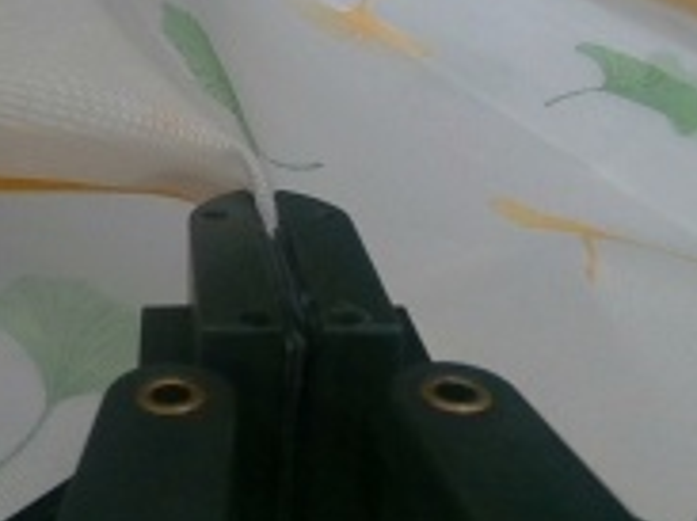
(1) Is the point at (573, 146) or the point at (603, 32) the nearer one?
Solution: The point at (573, 146).
(2) How far off is the point at (596, 93) from whoever took this picture? No need to be exact.
Solution: 33 centimetres.
(3) From the camera, how far is the point at (93, 237)? No need to be exact.
Solution: 23 centimetres.
